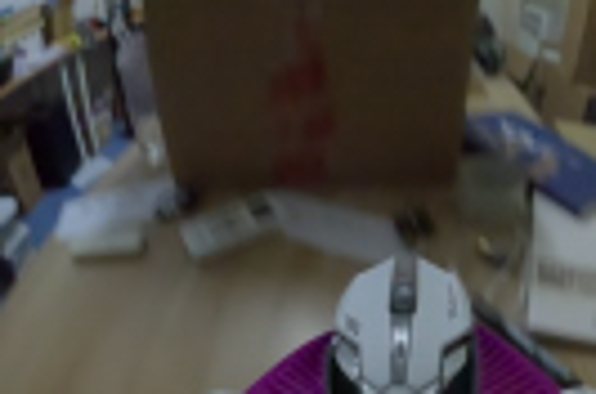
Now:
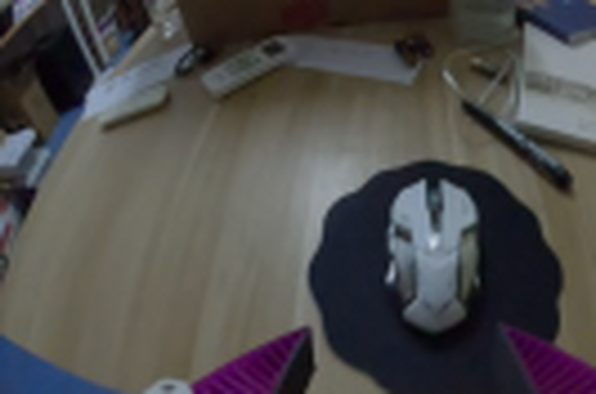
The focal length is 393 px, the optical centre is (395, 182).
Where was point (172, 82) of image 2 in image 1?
[151, 226]
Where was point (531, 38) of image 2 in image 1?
[540, 213]
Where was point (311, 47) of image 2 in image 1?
[303, 210]
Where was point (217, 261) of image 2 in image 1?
out of view
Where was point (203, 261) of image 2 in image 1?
out of view
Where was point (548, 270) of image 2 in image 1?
out of view
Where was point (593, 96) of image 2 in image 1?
out of view
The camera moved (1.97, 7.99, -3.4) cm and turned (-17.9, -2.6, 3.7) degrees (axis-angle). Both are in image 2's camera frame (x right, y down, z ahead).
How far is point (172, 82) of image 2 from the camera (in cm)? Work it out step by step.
Same point in image 1: (151, 226)
Lens distortion: too large to triangulate
Depth: about 49.5 cm
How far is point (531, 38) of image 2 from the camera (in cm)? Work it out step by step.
Same point in image 1: (540, 213)
Lens distortion: too large to triangulate
Depth: about 50.2 cm
